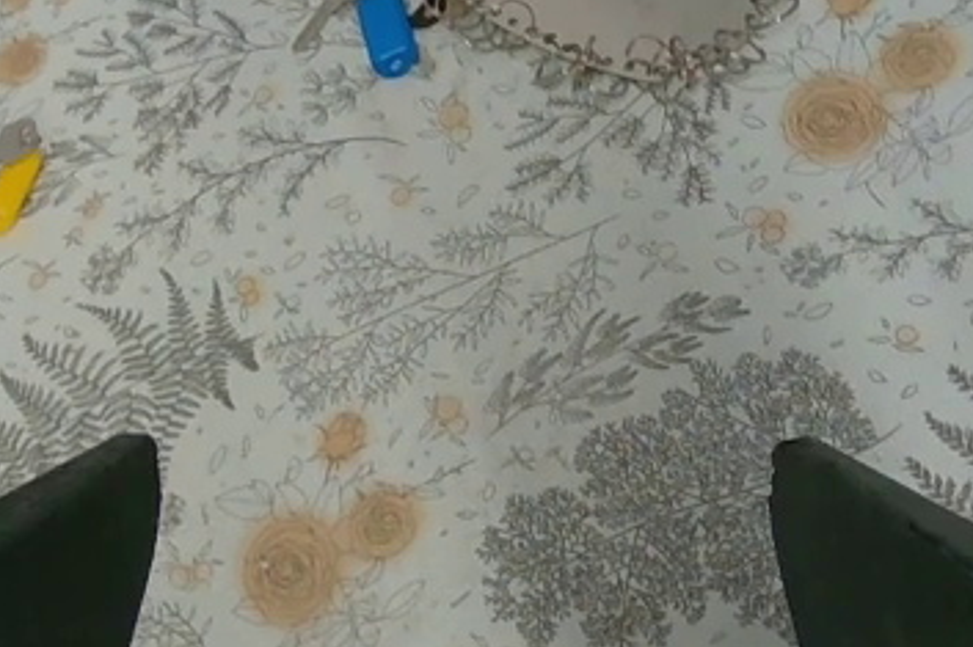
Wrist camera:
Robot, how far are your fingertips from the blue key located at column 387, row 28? 36.8 cm.
